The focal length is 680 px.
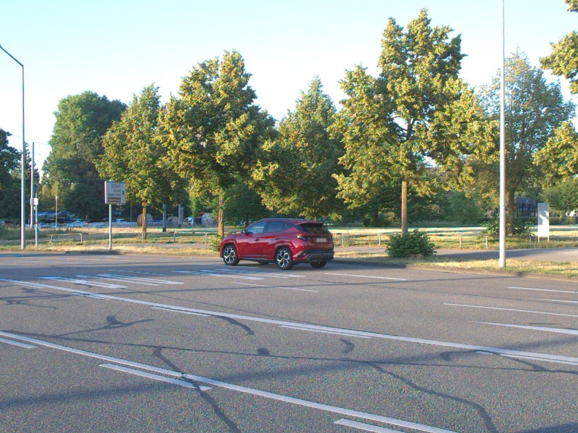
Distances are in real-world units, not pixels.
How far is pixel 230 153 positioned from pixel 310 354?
23.7 metres

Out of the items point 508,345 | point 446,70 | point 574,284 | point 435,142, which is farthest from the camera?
point 446,70

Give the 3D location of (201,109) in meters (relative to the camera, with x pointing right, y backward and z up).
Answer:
(-4.11, -31.96, 4.80)

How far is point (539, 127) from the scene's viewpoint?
30.6 meters

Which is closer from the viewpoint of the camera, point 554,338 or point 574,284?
point 554,338

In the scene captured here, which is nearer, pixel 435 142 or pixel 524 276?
pixel 524 276

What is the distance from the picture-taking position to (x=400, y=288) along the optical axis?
1637 cm

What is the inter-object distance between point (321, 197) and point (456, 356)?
3011 cm

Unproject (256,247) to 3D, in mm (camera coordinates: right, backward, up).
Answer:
(-1130, -23471, -1007)

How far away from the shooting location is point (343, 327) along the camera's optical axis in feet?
32.9

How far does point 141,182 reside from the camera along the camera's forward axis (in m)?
44.3

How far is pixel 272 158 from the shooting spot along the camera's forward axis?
32921 mm

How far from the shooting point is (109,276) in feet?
61.8

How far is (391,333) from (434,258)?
1710 centimetres

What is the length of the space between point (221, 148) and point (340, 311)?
20489 mm

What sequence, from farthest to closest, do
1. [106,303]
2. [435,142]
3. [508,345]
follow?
[435,142]
[106,303]
[508,345]

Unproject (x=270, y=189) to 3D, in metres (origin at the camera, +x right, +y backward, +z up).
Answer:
(-0.95, -34.43, 1.30)

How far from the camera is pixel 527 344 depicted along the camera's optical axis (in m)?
8.84

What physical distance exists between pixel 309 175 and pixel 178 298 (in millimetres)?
25615

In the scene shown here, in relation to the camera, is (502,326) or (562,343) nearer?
(562,343)

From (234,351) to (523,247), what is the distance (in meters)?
26.6

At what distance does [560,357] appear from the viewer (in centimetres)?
802

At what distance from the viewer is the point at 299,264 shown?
22.0m
